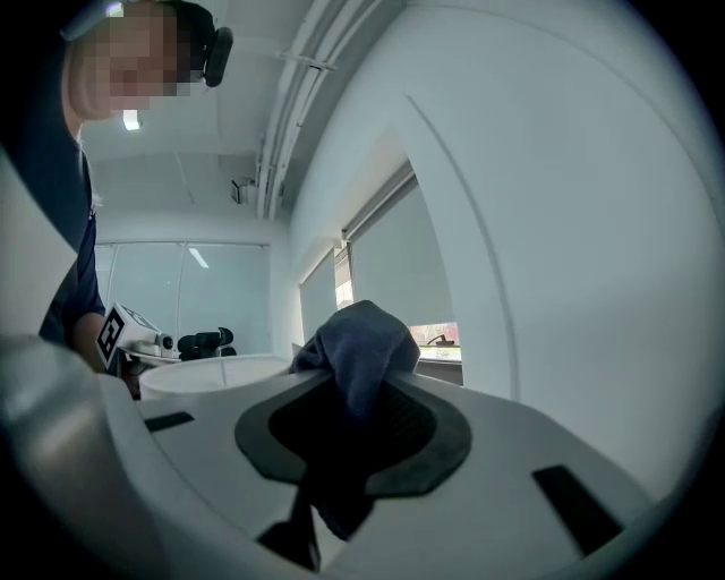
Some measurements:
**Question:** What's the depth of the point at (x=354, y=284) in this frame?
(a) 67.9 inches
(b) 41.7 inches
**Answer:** b

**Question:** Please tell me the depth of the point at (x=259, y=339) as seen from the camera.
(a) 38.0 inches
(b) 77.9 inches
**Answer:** b

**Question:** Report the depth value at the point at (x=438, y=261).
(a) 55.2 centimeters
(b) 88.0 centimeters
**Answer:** a

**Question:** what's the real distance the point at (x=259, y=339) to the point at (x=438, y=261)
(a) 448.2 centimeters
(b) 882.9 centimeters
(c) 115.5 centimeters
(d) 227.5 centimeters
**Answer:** d

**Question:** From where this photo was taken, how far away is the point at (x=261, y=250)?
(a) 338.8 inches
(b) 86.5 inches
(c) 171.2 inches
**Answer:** b

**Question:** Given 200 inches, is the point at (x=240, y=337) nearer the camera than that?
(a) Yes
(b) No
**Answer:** a

